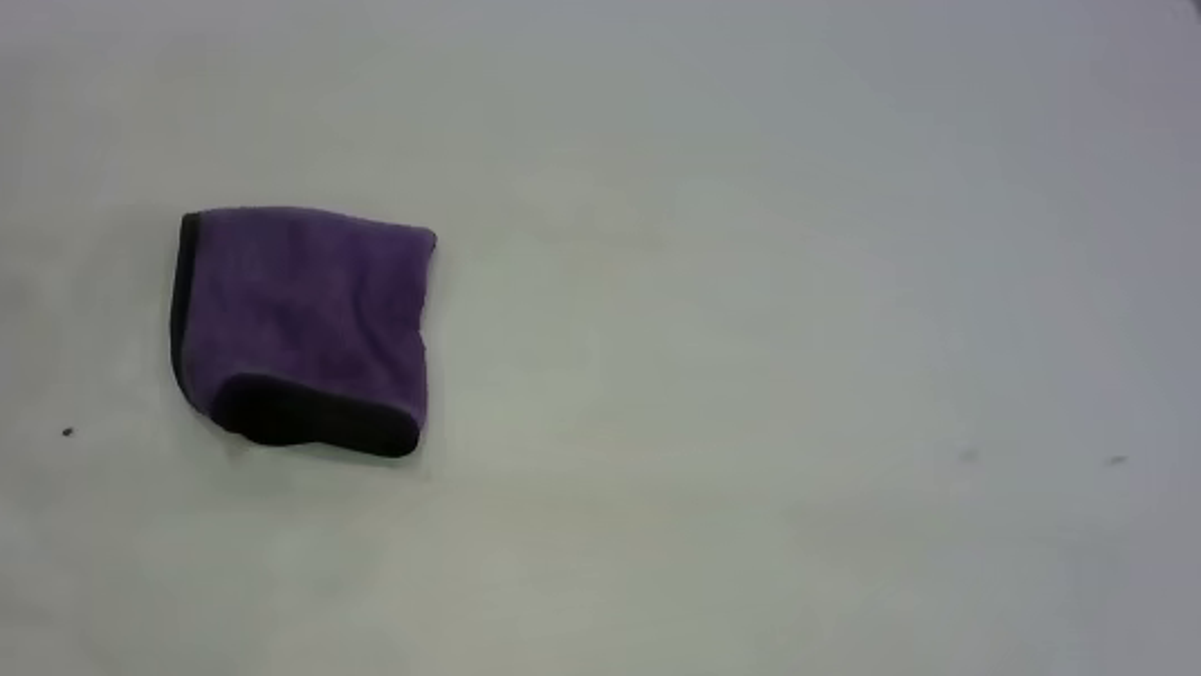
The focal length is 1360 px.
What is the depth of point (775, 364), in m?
0.583
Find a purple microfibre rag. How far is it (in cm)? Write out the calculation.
Position in the image: (295, 326)
Edges: (171, 318), (419, 338)
Span in the image = √((419 − 171)² + (338 − 318)²) = 249 px
True span ≈ 10.7 cm
Distance = focal length × true span ÷ span in the image = 1360 × 10.7 ÷ 249 = 58.4 cm
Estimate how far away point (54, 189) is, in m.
0.634
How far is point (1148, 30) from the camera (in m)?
0.687
